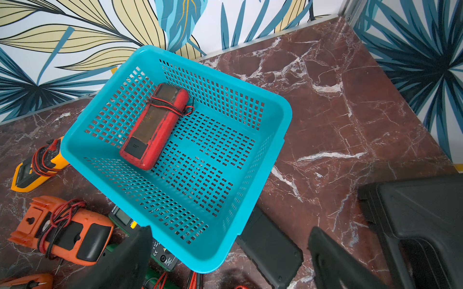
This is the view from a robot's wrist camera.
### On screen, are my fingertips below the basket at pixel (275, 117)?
yes

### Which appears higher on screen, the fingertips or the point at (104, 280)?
the fingertips

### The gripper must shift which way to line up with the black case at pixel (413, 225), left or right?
right

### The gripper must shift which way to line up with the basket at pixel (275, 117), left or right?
right

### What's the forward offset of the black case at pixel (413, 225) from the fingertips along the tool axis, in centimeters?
roughly 8.8 cm

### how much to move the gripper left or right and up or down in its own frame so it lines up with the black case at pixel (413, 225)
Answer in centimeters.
right: 24.9 cm, down: 10.4 cm

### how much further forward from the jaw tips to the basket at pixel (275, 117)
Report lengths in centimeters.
roughly 20.6 cm

